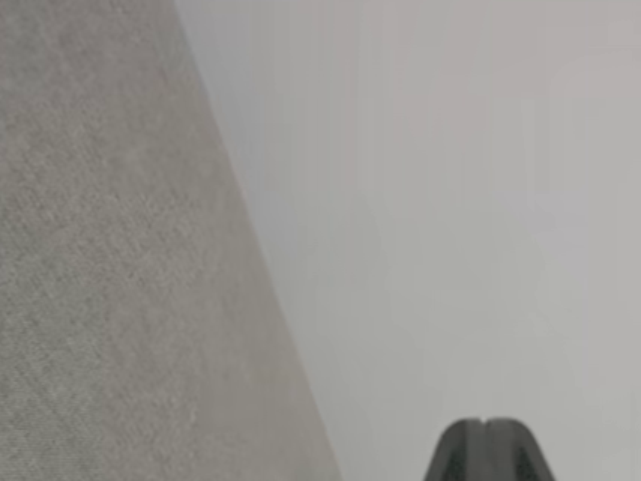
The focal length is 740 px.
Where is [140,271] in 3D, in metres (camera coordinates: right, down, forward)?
(-0.066, 0.012, 0.295)

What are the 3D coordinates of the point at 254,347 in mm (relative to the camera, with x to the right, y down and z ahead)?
(-34, 55, 391)

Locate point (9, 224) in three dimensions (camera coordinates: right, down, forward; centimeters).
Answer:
(-8.8, -0.4, 23.5)

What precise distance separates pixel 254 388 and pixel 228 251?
0.069 m

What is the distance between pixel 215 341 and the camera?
34.7 cm

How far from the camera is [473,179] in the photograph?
1.820 feet

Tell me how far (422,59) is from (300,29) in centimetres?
8.6

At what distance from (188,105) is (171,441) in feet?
0.538

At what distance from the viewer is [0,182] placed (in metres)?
0.234

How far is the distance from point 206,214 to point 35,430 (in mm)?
158

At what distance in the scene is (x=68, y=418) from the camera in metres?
0.240

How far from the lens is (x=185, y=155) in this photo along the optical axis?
35.9 centimetres

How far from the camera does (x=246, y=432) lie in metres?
0.361

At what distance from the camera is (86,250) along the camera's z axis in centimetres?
26.6

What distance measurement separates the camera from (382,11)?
1.713ft

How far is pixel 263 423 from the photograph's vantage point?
38.3 cm
